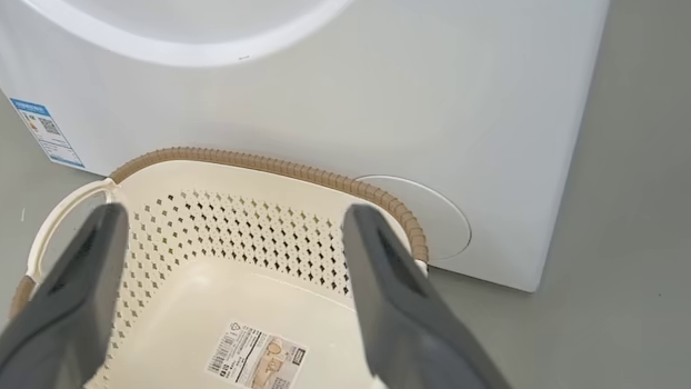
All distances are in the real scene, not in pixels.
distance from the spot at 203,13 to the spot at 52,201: 41 centimeters
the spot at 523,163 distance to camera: 40 centimeters
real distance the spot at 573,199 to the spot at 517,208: 18 centimeters
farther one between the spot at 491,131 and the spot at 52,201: the spot at 52,201
